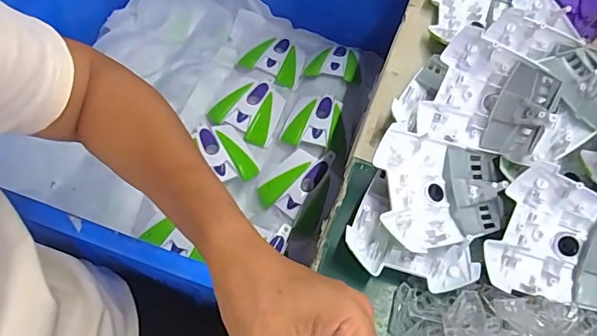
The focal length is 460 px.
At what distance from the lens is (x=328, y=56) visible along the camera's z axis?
72.4cm

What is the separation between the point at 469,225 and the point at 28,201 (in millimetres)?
398

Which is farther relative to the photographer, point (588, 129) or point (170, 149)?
point (588, 129)

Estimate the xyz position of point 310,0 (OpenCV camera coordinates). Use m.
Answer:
(0.020, -0.264, 0.730)

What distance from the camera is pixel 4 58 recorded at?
28.6 cm

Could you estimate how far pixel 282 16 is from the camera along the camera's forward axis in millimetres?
775

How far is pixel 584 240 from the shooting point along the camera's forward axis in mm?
358

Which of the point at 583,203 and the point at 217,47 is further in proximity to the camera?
the point at 217,47

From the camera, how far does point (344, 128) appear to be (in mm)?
654

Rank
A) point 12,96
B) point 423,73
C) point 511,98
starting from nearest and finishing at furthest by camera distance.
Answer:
point 12,96
point 511,98
point 423,73

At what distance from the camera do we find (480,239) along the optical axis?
0.375 meters

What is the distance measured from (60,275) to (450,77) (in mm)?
402

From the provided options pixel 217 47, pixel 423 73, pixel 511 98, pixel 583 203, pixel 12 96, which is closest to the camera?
pixel 12 96

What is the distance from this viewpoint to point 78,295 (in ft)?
1.404

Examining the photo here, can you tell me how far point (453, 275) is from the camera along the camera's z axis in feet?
1.178

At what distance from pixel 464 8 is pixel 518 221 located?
265 millimetres

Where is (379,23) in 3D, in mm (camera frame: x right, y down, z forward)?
(125, -222, 710)

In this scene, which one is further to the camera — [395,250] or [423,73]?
[423,73]

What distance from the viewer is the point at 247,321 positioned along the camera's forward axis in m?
0.227

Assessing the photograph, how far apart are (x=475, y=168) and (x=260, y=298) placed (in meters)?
0.251

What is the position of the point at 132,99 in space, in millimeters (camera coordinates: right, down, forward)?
(-125, -51, 347)

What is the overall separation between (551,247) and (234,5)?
0.625 m

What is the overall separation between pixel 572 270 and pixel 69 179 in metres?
0.555
